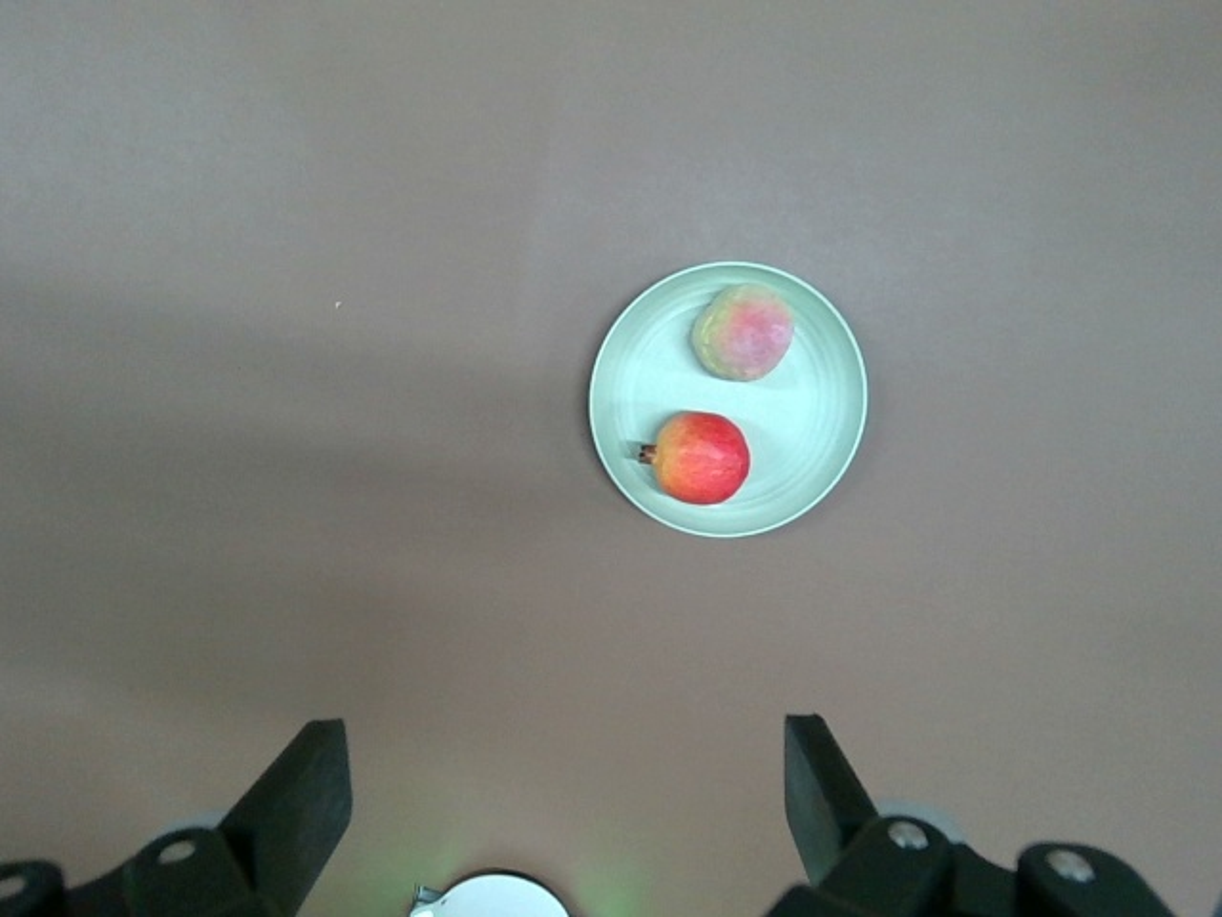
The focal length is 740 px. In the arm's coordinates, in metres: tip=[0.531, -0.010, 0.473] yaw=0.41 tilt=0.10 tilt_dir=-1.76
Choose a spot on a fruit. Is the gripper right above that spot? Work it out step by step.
Fruit: at (697, 457)
Where the gripper would land: (627, 423)
Gap right in the image ≈ 0.057 m
Gap up in the image ≈ -0.018 m
Image right, in the arm's axes = (cos(yaw), sin(yaw)) = (cos(0.41), sin(0.41)) = (0.917, 0.399)
Image up, in the arm's axes = (-sin(yaw), cos(yaw)) = (-0.399, 0.917)
Move = gap right × image right + gap up × image up = 0.057 × (0.917, 0.399) + (-0.018) × (-0.399, 0.917) = (0.059, 0.006) m
New position = tip + move = (0.531, -0.010) + (0.059, 0.006) = (0.590, -0.004) m
Distance to move = √(0.059² + 0.006²) = 0.059 m
Lined up (within 0.02 m)? 0.059 ≥ 0.02, so no
